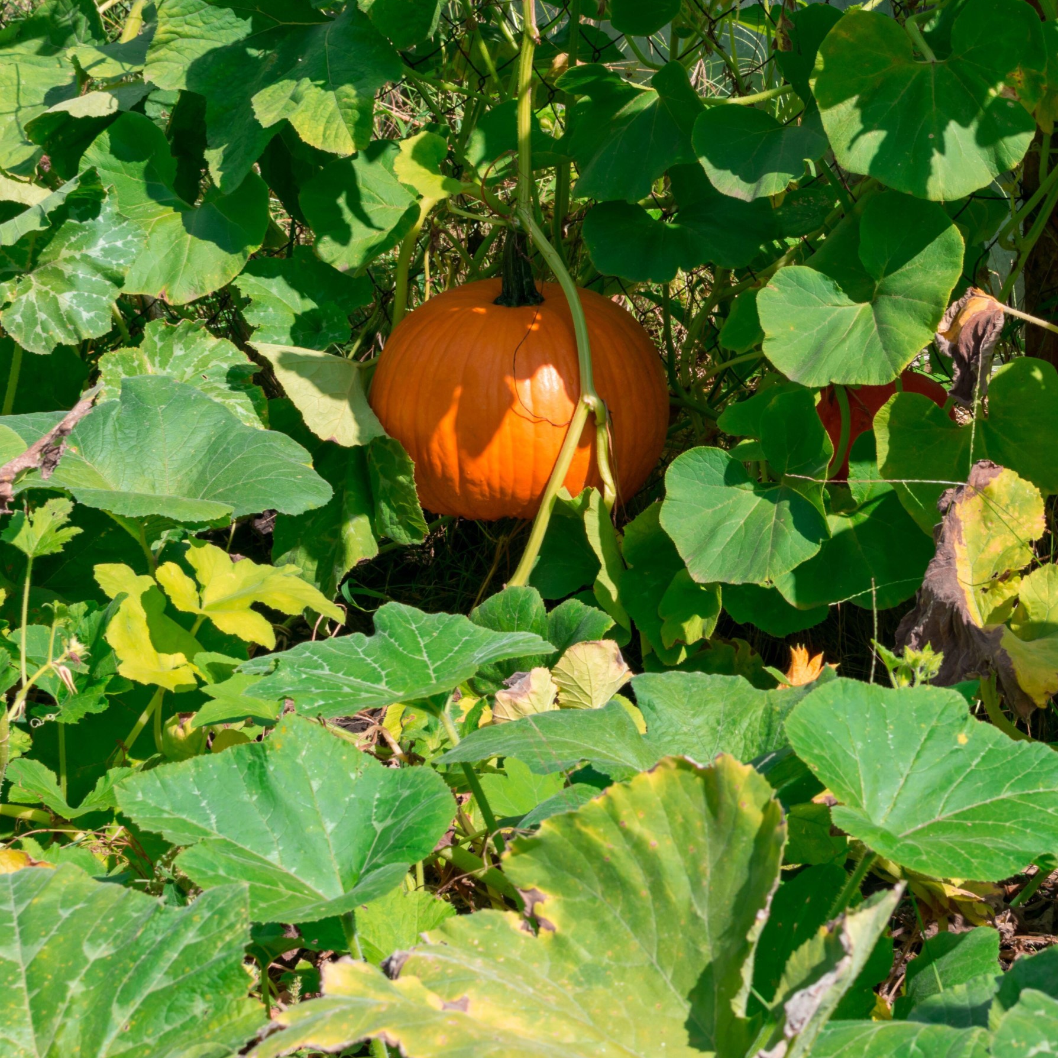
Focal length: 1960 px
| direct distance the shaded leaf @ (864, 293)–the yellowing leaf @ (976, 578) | 0.28 meters |
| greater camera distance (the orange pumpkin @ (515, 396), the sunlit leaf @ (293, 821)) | the orange pumpkin |
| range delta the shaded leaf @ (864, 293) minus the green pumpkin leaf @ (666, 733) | 0.40 meters |
